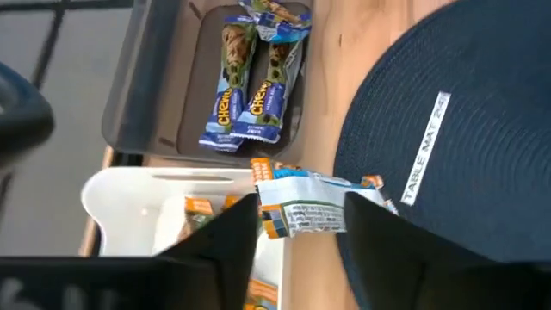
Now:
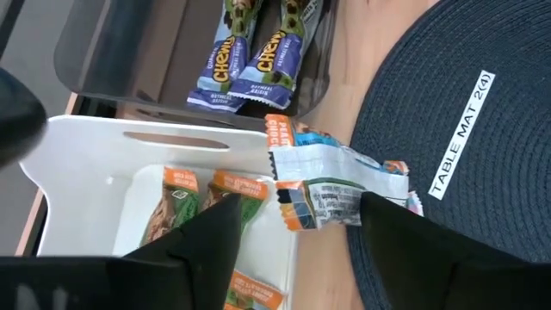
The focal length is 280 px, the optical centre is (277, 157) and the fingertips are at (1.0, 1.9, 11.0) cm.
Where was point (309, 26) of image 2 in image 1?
[292, 70]
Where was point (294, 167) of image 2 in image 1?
[273, 194]
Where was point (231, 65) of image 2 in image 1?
[231, 110]
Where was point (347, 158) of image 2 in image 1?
[315, 183]
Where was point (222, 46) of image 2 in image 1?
[223, 97]
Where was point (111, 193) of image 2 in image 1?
[146, 220]
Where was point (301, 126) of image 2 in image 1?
[277, 164]
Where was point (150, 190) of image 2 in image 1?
[175, 216]
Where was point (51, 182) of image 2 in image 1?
[103, 215]
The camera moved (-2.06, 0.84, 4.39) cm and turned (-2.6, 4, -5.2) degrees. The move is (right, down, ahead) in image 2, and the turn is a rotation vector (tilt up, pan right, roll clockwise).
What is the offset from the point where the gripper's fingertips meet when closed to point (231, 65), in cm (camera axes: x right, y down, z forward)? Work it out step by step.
Match in image 1: (231, 110)
Lens distortion: small
Without the rotation = (231, 110) rotated by (2.6, -4, 5.2) degrees = (215, 91)
Shift in y = 91 - 65 = 26 px
Pixels from centre = 91 - 157 = -66 px
Depth = (focal length * move down - pixels from centre * move ahead) / shift = (280 * 0.84 - (-66) * 4.39) / 26 = (235.2 - (-289.74)) / 26 = 524.94 / 26 = 20.2 cm
Right of the camera = (x - centre x) * depth / focal length = (231 - 277) * 20.2 / 280 = -3.3 cm
Down from the camera = (y - centre y) * depth / focal length = (65 - 157) * 20.2 / 280 = -6.6 cm
From the fingertips = (right, down, depth) - fingertips = (-3.3, -6.6, 20.2) - (1.0, 1.9, 11.0) = (-4.3, -8.5, 9.2) cm
Between the fingers? no
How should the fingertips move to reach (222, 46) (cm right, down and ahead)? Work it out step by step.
Match in image 1: (223, 97)
Lens distortion: small
Without the rotation = (223, 97) rotated by (2.6, -4, 5.2) degrees = (208, 77)
Shift in y = 77 - 46 = 31 px
Pixels from centre = 77 - 157 = -80 px
Depth = (focal length * move down - pixels from centre * move ahead) / shift = (280 * 0.84 - (-80) * 4.39) / 31 = (235.2 - (-351.2)) / 31 = 586.4 / 31 = 18.9 cm
Right of the camera = (x - centre x) * depth / focal length = (222 - 277) * 18.9 / 280 = -3.7 cm
Down from the camera = (y - centre y) * depth / focal length = (46 - 157) * 18.9 / 280 = -7.5 cm
From the fingertips = (right, down, depth) - fingertips = (-3.7, -7.5, 18.9) - (1.0, 1.9, 11.0) = (-4.7, -9.4, 7.9) cm
Between the fingers? no
